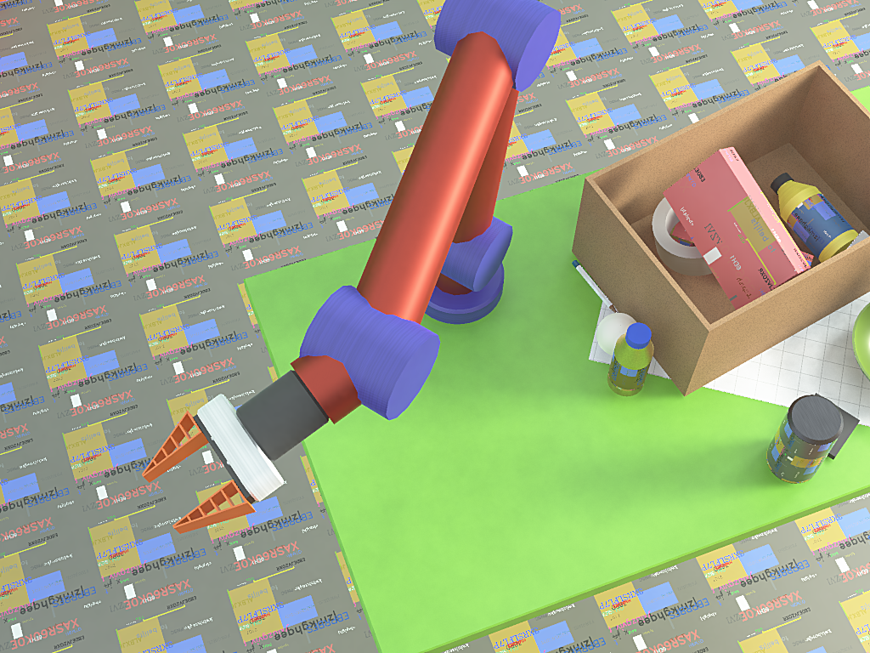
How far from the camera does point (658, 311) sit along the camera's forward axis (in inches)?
67.58

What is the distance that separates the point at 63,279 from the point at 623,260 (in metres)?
1.364

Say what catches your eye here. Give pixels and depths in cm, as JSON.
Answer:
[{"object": "can", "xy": [804, 439], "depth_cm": 160.7}]

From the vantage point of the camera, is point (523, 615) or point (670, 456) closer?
point (523, 615)

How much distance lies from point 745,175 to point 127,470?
1.316 metres

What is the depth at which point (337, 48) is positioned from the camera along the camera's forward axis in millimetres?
3004

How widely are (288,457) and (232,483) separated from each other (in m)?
1.216

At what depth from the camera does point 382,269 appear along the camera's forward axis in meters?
1.344

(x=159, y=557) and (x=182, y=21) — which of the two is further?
(x=182, y=21)

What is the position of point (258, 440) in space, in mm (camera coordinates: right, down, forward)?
(-168, 109, 1303)

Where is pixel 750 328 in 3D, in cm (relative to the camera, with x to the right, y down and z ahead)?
(39.1, 0.3, 169.5)

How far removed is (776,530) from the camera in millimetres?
2454

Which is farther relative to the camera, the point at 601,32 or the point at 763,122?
the point at 601,32

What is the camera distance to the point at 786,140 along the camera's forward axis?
1960mm

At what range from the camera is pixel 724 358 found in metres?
1.731

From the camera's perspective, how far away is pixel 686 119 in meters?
2.918

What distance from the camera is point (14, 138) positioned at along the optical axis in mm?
2869

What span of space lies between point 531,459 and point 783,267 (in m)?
0.390
